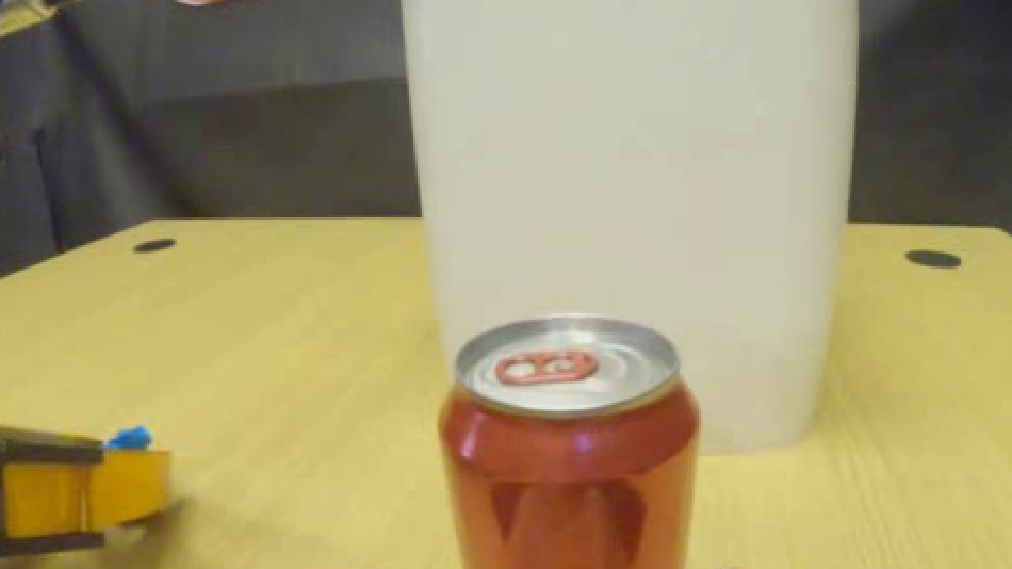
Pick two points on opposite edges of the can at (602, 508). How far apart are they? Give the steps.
Real size ≈ 6.0 cm
Opposite edges: (452, 508), (691, 508)
Size in the image = 691 - 452 = 239 px
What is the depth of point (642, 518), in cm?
15.5
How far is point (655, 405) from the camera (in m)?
0.16
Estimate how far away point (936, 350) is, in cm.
39.9
